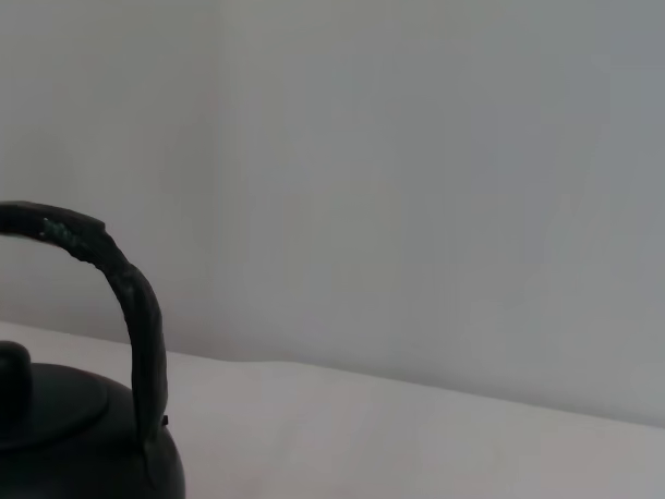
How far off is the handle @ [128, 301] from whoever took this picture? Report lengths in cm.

In camera coordinates, the handle @ [128, 301] has a depth of 22.6 centimeters.

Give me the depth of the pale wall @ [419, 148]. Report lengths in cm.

In camera coordinates, the pale wall @ [419, 148] has a depth of 49.4 centimeters.

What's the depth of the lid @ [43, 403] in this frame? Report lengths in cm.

In this image, the depth of the lid @ [43, 403] is roughly 24.1 centimeters.

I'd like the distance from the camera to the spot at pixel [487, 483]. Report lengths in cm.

The picture puts the spot at pixel [487, 483] at a depth of 38.2 centimeters.

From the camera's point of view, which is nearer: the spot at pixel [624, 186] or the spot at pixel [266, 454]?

Of the spot at pixel [624, 186] and the spot at pixel [266, 454], the one in front from the camera's view is the spot at pixel [266, 454].

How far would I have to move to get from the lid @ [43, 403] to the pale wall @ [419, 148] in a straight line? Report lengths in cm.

A straight line from the lid @ [43, 403] to the pale wall @ [419, 148] would be 33.2 centimeters long.

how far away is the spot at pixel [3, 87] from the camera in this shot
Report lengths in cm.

The depth of the spot at pixel [3, 87] is 57.2 centimeters.

